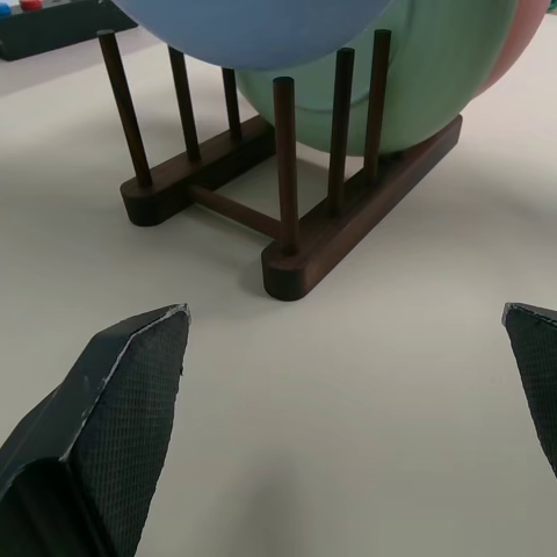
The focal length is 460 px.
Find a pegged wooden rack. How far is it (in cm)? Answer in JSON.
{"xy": [310, 244], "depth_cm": 22.6}
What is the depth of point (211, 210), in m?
0.277
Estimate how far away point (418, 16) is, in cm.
21.3
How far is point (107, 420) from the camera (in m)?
0.064
